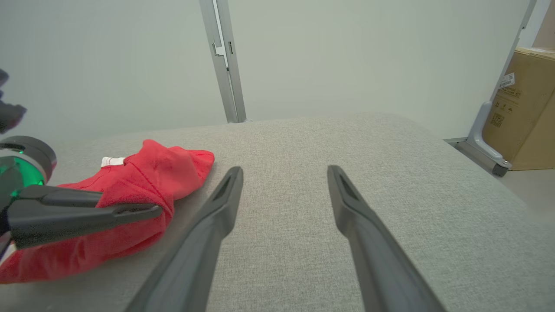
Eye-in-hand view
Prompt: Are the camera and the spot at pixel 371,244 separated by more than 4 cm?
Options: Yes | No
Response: Yes

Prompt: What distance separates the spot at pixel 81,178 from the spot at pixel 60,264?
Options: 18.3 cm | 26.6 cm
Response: 18.3 cm

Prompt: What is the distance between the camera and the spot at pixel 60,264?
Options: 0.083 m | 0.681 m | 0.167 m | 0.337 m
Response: 0.167 m

